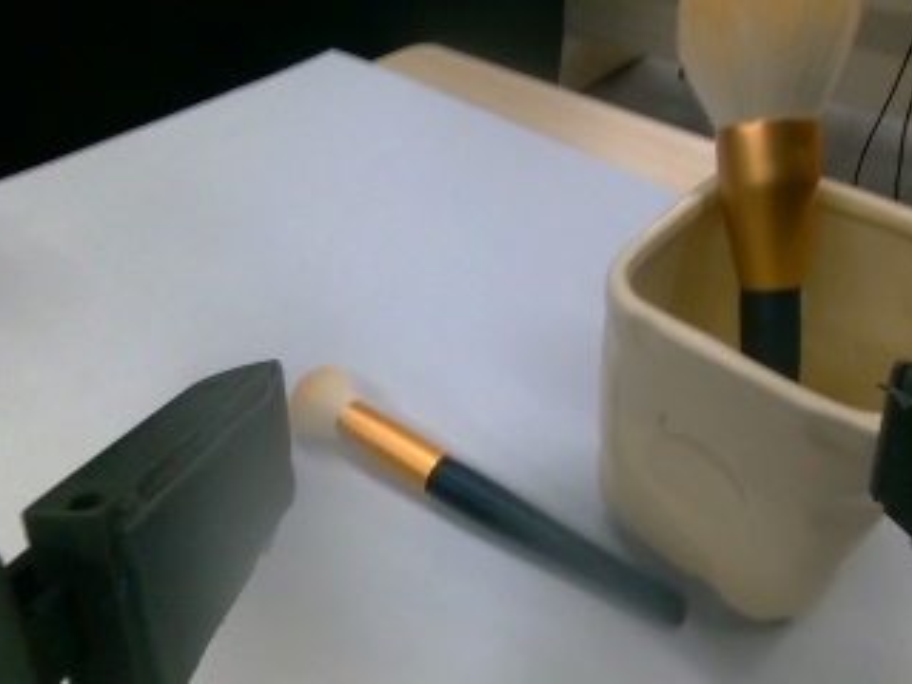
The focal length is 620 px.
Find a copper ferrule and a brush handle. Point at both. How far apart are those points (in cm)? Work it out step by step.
Copper ferrule: pixel (768, 149), depth ≈ 16.4 cm
Brush handle: pixel (463, 488), depth ≈ 22.5 cm
Offset in the image plane ≈ 13.6 cm
Depth offset = 22.5 - 16.4 = 6.1 cm
Total distance = sqrt(offset in the image plane^2 + depth offset^2) = sqrt(13.6^2 + 6.1^2) = 14.9 cm
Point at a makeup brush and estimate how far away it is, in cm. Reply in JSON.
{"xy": [765, 49], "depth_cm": 15.2}
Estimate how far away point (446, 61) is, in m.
0.58
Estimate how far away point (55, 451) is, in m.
0.27
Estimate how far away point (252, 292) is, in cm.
33.3
